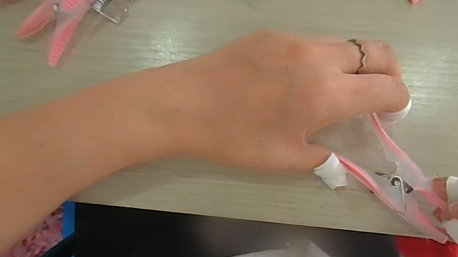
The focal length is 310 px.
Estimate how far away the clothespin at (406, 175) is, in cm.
18.6
